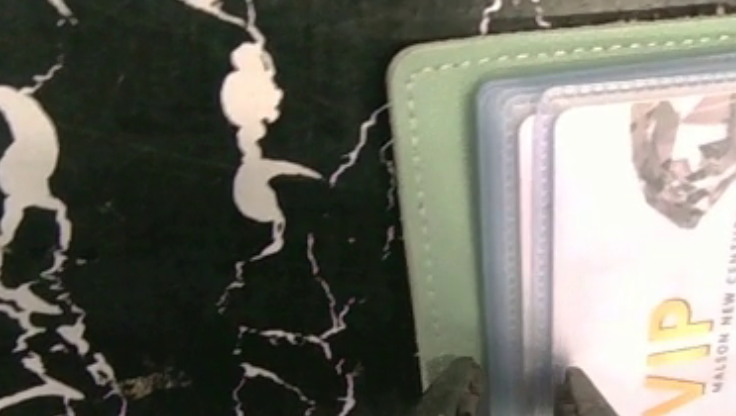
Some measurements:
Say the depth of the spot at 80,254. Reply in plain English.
Along the camera's viewing axis, the spot at 80,254 is 147mm out.
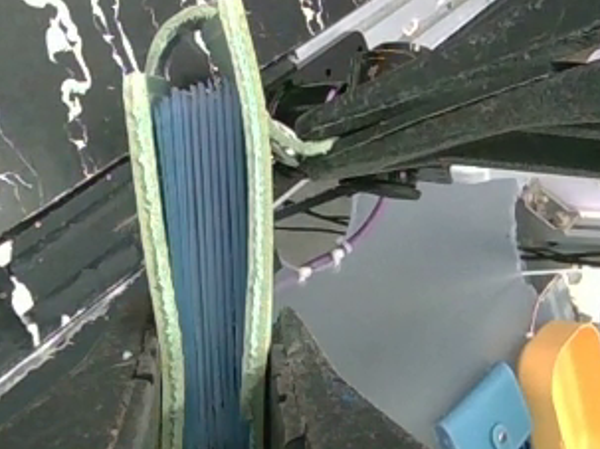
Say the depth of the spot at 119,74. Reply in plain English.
Along the camera's viewing axis, the spot at 119,74 is 506mm out.
